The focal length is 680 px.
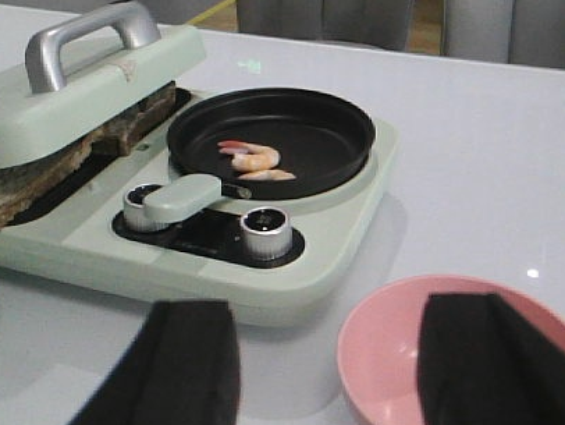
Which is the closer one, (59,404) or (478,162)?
(59,404)

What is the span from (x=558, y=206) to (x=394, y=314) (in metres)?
0.24

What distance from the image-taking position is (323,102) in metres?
0.59

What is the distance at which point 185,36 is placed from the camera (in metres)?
0.59

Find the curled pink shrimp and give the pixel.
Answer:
(256, 159)

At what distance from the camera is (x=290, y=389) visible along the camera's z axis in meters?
0.42

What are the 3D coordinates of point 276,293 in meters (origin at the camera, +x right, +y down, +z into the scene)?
(-0.004, 0.047, 0.410)

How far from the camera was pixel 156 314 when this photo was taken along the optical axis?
4.06 inches

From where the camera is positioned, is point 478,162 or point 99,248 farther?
point 478,162

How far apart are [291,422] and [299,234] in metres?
0.12

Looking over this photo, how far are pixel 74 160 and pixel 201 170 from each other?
0.10 metres

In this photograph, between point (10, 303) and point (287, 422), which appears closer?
point (287, 422)

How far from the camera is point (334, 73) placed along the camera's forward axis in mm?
851

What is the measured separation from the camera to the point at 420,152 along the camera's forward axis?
67.1 centimetres

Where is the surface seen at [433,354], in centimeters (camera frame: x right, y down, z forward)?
(2.0, 1.9, 9.3)

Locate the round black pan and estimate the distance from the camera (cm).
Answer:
(272,137), 58.2 cm

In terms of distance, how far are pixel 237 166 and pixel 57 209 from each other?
0.431ft

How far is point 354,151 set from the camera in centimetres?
55.0

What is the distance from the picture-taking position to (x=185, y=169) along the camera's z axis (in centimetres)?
51.0
